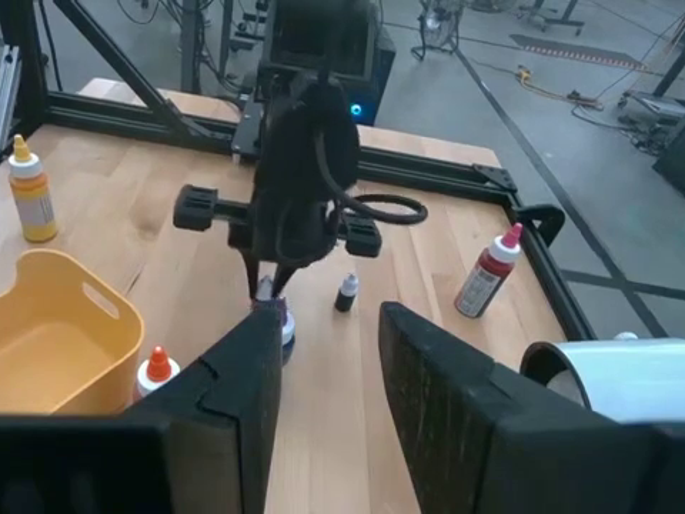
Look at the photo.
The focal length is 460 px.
If a person carried the bottle at 29,179 to the big white cylinder at 641,379, would they be moving it farther from the camera or closer to the camera?
closer
Is the big white cylinder at 641,379 positioned on the right or on the left of the bottle at 29,179, as seen in the image?
right
In the photo, compared with the bottle at 29,179, is the big white cylinder at 641,379 down or up?
down
